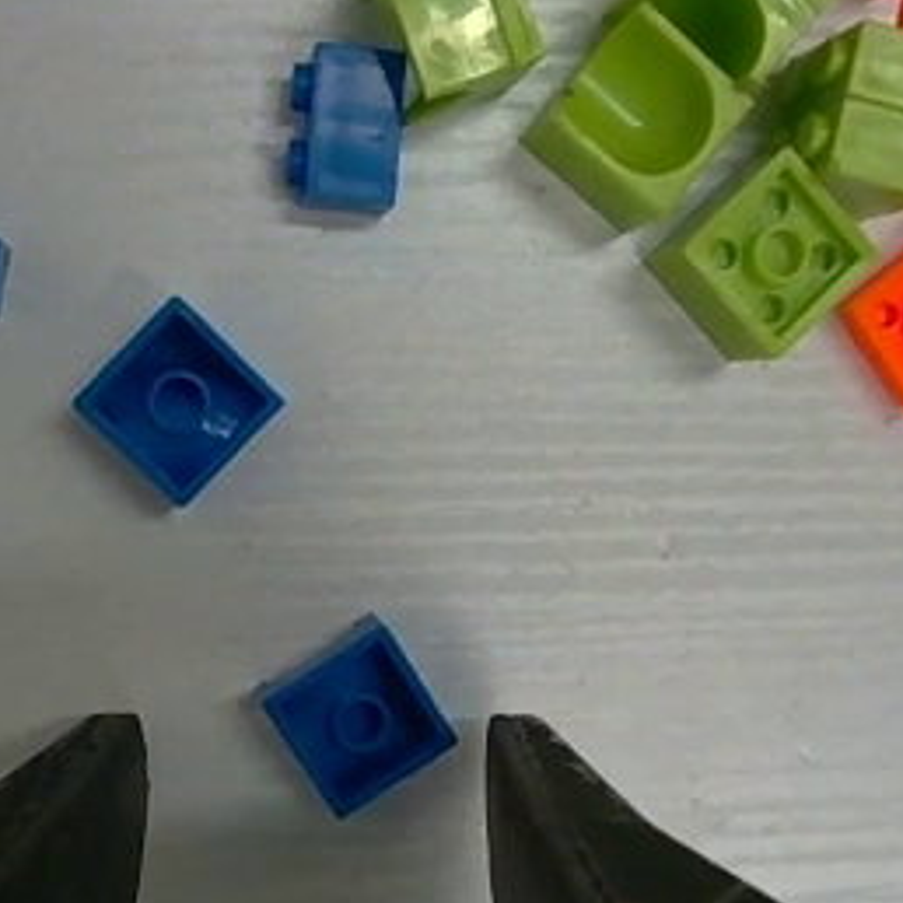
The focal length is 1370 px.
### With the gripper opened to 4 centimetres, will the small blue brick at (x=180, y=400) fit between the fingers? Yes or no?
Yes

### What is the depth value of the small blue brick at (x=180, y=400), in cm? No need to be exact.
Looks like 14 centimetres.

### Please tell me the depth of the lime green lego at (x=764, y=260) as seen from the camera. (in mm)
It's about 146 millimetres away.

